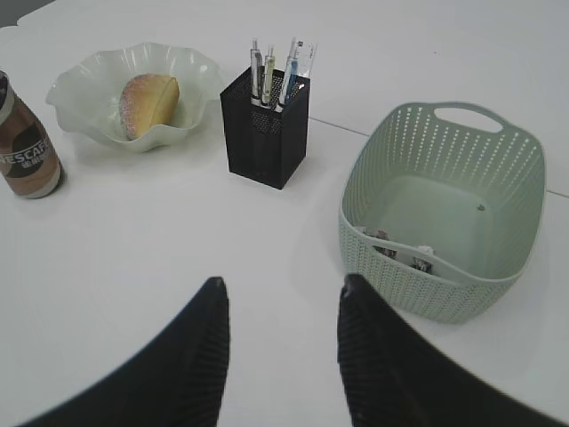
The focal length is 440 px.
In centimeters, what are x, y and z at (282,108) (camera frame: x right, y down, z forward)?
(-0.4, -9.7, 47.8)

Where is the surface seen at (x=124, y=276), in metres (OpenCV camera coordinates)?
(-0.157, 0.077, 0.424)

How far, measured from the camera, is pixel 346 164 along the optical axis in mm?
536

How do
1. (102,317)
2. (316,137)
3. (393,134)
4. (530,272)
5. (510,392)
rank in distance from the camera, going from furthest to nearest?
(316,137), (393,134), (530,272), (102,317), (510,392)

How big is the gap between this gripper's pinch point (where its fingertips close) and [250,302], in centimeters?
29.2

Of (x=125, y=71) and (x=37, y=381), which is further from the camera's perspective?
(x=125, y=71)

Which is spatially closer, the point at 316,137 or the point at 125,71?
the point at 316,137

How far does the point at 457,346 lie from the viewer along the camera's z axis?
372mm

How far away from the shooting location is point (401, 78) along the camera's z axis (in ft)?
2.190

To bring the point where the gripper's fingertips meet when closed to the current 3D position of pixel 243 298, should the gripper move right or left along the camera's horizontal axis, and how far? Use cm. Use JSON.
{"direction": "left", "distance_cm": 3.9}

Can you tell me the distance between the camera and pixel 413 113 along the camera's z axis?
0.470 metres

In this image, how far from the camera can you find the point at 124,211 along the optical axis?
48.4 centimetres

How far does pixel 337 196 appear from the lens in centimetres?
49.8

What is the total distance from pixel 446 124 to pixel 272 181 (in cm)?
19.9

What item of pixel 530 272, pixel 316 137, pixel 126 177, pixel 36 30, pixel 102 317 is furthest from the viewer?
pixel 36 30

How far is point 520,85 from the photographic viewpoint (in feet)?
2.109

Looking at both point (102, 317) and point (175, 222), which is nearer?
point (102, 317)

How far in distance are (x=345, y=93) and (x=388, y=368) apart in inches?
23.59

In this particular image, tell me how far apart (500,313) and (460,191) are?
0.151m

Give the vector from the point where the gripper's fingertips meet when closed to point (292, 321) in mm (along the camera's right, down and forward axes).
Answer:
(7, 86, 267)

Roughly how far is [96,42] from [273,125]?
480 mm

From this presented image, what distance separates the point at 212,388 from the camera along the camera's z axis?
9.7cm

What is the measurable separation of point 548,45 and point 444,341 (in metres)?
0.590

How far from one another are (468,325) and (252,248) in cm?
21.3

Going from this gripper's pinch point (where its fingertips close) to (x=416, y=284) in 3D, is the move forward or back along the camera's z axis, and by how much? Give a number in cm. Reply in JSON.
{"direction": "forward", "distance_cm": 22.4}

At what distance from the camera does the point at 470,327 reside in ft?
1.261

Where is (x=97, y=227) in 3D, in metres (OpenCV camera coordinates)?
(-0.201, 0.033, 0.467)
